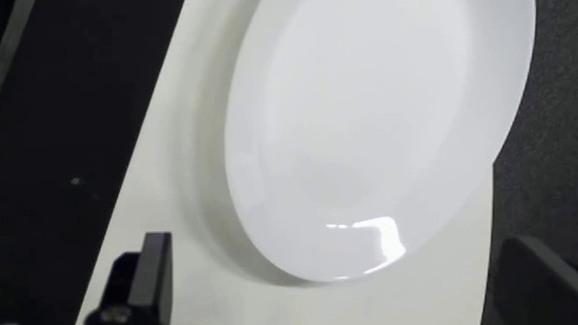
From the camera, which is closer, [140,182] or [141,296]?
[141,296]

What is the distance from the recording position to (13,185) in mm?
204

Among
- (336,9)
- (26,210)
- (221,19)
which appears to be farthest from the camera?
(336,9)

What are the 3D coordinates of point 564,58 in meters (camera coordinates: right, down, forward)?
(0.783, -0.296, 1.839)

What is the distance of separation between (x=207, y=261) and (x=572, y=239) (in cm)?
230.7

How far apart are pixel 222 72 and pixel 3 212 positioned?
10.1 centimetres

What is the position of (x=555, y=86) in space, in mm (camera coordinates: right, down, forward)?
(771, -220, 1864)

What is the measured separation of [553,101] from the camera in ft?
6.188

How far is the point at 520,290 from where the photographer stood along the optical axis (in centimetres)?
15.7

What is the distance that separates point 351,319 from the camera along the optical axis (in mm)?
364

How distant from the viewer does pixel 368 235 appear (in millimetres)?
341

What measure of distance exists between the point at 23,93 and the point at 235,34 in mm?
88

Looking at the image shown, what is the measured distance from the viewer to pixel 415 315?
409 millimetres

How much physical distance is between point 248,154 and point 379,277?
0.493ft

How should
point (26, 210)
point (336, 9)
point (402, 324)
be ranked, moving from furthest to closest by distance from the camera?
point (402, 324), point (336, 9), point (26, 210)

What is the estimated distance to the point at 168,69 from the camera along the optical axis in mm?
228

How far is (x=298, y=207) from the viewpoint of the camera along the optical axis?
0.299 metres

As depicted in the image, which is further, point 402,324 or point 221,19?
point 402,324

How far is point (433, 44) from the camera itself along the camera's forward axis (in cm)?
31.9

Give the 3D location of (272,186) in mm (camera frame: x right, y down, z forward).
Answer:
(-8, 11, 279)

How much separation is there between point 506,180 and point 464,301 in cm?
154.9

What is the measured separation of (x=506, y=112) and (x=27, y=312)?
0.268 meters

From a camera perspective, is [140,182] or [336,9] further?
[336,9]
